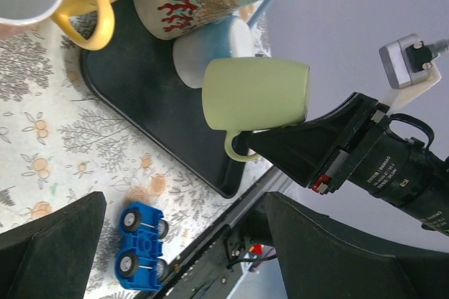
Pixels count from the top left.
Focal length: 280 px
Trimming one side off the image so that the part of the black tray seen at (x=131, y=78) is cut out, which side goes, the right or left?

left

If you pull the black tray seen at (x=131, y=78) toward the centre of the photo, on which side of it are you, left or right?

right

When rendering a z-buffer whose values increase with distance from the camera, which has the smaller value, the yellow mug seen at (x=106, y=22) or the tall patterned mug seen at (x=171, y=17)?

the yellow mug

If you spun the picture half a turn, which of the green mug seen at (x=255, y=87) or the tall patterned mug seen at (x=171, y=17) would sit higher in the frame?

the green mug

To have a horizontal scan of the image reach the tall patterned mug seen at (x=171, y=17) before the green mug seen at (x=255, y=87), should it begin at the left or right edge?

left

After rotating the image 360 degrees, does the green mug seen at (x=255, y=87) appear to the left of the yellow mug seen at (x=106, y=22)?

no

